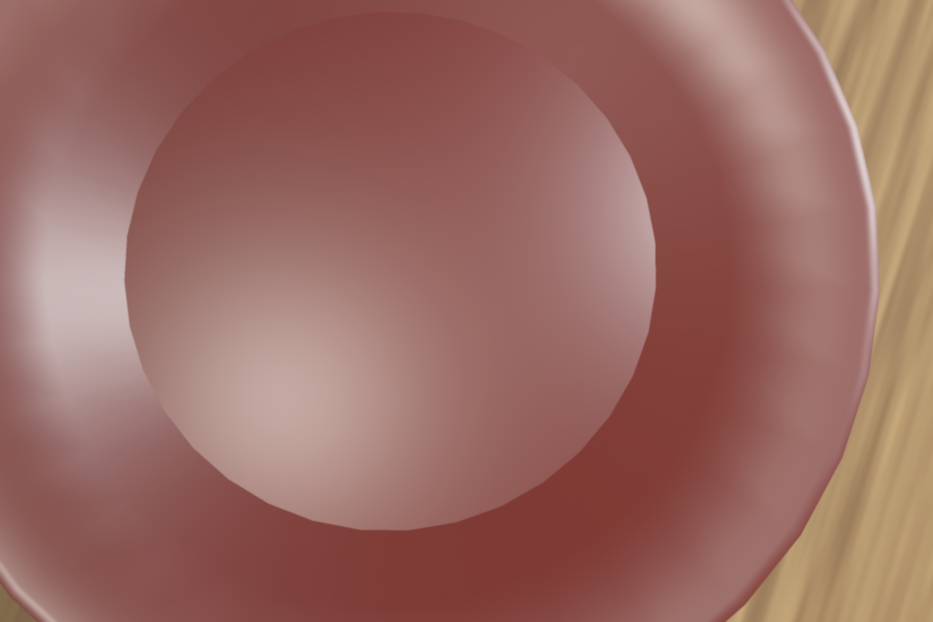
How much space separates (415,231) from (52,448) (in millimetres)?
96

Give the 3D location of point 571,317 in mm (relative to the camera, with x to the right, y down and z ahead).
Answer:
(25, 1, 301)

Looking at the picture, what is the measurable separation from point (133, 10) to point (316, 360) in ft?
0.31

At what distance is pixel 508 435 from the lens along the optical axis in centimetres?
29.6

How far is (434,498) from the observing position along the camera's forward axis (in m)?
0.29

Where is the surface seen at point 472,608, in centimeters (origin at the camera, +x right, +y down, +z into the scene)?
(0.1, 6.6, 28.1)

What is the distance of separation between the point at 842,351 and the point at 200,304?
147 mm

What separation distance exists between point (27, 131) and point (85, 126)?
1.3cm

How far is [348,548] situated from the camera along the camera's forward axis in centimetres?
28.9

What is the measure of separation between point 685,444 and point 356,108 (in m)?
0.11

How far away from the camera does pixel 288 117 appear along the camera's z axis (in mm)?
310

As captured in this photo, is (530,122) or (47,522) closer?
(47,522)

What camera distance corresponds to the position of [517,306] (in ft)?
0.99

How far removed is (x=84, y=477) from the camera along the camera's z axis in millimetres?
285

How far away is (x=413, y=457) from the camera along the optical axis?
0.29m

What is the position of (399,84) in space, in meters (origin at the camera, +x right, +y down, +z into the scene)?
(-0.016, -0.055, 0.311)

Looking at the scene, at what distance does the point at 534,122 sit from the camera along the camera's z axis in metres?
0.31

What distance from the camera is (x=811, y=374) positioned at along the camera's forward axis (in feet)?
0.93
